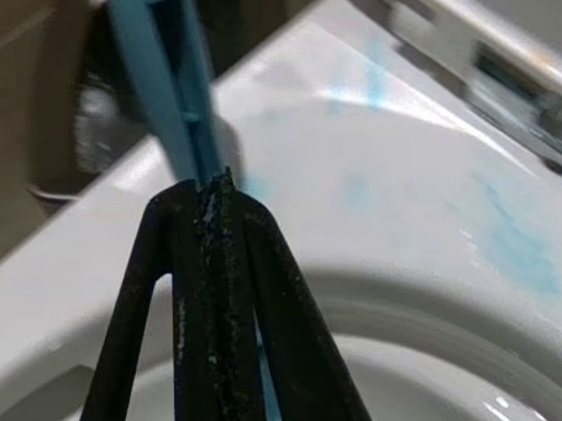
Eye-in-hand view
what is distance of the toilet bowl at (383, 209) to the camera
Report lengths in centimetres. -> about 31.4 cm
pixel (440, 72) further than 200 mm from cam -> yes
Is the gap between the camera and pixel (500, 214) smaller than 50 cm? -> yes
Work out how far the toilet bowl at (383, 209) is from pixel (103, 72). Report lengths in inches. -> about 13.4 in
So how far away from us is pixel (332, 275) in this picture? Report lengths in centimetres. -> about 31.1 cm
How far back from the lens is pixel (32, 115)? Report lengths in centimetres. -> about 53.3 cm
